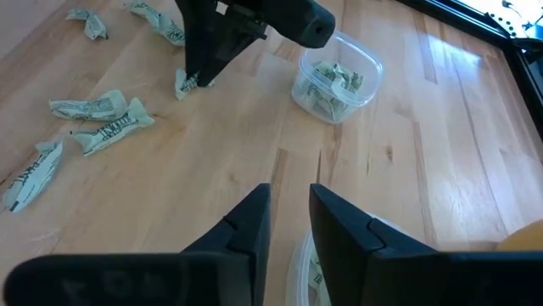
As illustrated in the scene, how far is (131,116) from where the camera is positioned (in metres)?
0.231

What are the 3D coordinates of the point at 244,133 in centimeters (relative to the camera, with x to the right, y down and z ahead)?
(-2.5, -1.8, 27.0)

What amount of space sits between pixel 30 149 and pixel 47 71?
7.8cm

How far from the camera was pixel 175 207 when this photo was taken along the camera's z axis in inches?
8.49

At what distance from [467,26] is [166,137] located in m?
0.602

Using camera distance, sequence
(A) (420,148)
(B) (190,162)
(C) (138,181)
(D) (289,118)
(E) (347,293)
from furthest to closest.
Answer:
1. (A) (420,148)
2. (D) (289,118)
3. (B) (190,162)
4. (C) (138,181)
5. (E) (347,293)

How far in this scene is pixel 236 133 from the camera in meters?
0.267

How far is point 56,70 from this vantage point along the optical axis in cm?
24.3

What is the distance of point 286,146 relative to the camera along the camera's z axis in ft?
0.908

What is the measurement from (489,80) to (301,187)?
1.436ft

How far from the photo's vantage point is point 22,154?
0.202 meters

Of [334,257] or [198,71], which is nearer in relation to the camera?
[334,257]

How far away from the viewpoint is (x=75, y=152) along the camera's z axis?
214mm

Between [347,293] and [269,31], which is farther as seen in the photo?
[269,31]

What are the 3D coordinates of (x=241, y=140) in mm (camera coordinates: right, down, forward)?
(-28, -10, 264)

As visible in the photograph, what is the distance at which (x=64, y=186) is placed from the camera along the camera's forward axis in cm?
20.0

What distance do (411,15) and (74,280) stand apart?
617 millimetres

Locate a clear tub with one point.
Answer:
(337,79)
